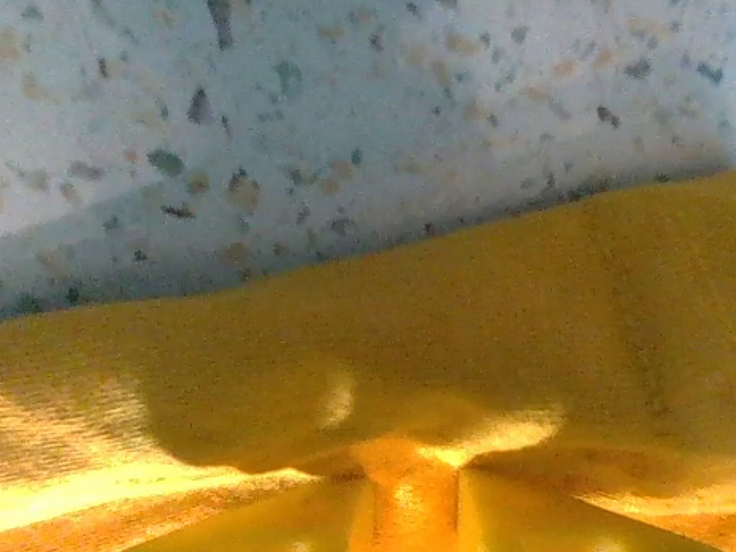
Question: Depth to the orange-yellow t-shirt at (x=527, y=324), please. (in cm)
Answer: 7.1 cm.

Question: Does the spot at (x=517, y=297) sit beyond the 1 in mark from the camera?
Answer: Yes.

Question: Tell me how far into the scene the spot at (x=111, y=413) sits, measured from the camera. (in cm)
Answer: 7.1 cm.

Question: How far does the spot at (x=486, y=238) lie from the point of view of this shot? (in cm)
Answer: 7.0 cm.

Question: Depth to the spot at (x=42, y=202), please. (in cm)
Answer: 6.6 cm.

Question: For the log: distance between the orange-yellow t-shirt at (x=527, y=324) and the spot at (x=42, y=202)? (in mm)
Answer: 54 mm.

